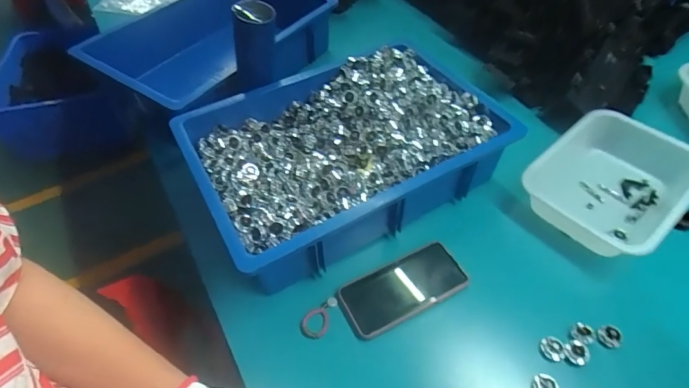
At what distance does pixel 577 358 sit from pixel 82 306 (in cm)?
53.9

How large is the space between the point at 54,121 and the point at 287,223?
1724 mm

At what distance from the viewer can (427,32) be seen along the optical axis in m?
1.173

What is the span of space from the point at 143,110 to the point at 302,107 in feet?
1.060

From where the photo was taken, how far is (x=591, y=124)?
2.430ft

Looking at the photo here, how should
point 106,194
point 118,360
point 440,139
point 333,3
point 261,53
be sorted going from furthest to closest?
point 106,194
point 333,3
point 261,53
point 440,139
point 118,360

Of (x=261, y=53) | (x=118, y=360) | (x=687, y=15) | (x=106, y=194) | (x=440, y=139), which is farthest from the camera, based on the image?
(x=106, y=194)

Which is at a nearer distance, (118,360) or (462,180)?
(118,360)

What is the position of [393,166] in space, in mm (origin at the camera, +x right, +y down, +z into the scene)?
(76, -43, 637)

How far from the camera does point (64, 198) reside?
181.9 centimetres

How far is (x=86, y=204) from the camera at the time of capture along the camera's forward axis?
183.0 centimetres

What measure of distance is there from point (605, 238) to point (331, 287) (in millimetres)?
412

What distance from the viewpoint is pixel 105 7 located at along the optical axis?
1.212m

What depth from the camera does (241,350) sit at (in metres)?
0.607

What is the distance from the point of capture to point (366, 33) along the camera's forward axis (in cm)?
122.6

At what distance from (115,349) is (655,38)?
1.308m

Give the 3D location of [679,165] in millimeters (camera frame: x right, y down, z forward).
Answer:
(562, -48, 680)

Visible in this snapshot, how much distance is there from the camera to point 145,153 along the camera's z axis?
5.858 ft

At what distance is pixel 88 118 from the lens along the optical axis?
5.694 ft

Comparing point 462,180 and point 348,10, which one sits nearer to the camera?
point 462,180

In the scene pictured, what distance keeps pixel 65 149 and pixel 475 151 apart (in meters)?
1.885

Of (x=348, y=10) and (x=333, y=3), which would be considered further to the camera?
(x=348, y=10)

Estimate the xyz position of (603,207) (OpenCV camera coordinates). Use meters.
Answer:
(0.435, 0.022, 0.682)
